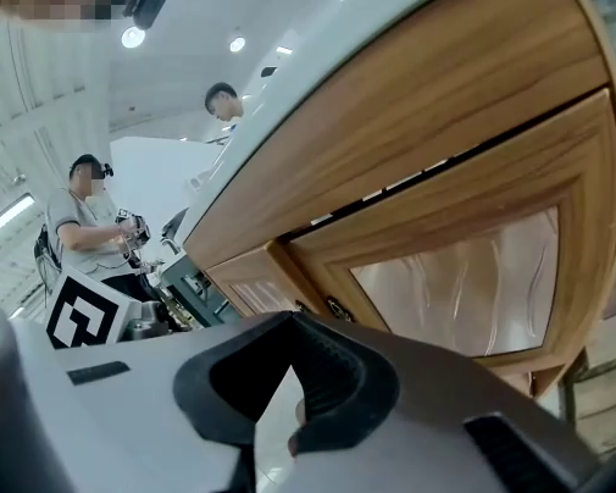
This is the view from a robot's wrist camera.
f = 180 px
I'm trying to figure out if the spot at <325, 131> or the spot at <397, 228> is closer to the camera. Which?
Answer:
the spot at <325, 131>
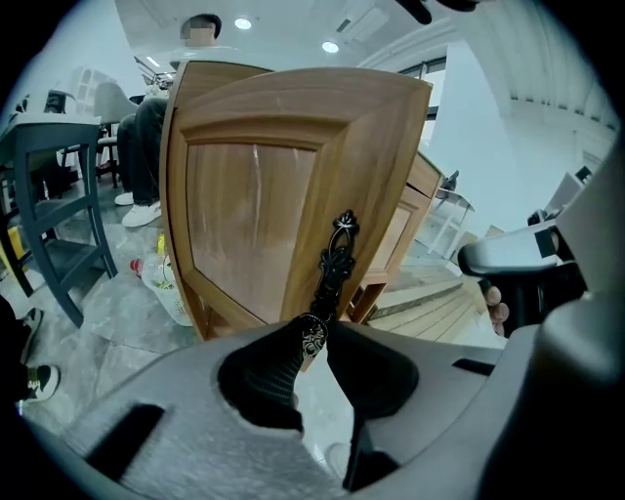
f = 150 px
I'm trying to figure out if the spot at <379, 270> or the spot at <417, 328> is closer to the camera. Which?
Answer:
the spot at <379, 270>
